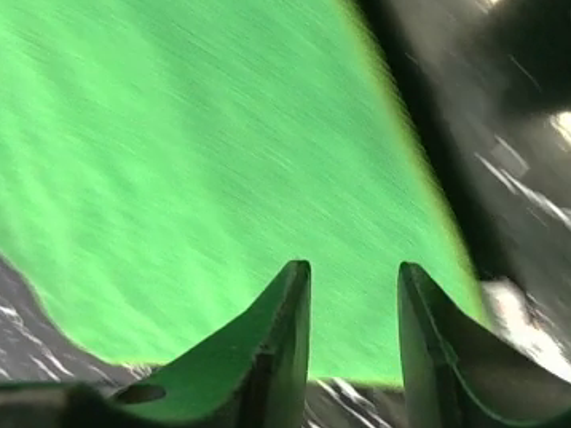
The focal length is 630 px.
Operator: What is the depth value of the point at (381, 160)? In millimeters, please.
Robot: 181
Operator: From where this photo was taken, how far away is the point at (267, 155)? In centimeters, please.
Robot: 20.8
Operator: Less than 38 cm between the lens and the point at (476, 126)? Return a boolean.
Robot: true
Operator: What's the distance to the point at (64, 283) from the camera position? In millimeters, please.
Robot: 368
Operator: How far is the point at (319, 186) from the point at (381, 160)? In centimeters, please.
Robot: 2.8
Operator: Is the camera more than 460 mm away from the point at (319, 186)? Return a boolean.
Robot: false
